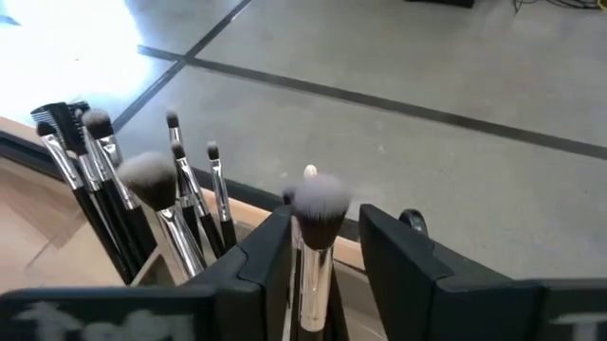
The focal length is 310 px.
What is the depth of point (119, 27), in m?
2.106
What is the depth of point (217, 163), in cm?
15.0
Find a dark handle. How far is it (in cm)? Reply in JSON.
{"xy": [127, 275], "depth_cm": 16.9}
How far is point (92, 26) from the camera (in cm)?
214.6
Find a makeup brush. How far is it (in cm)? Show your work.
Location: (146, 171)
Edges: (137, 156), (202, 255)
Size in the image = √((202 − 137)² + (255 − 156)²) = 118 px
Real size ≈ 5.6 cm
Distance = focal length × real size / size in the image = 310 × 5.6 / 118 = 14.7 cm
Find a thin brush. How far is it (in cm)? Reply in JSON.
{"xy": [222, 198], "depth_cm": 15.1}
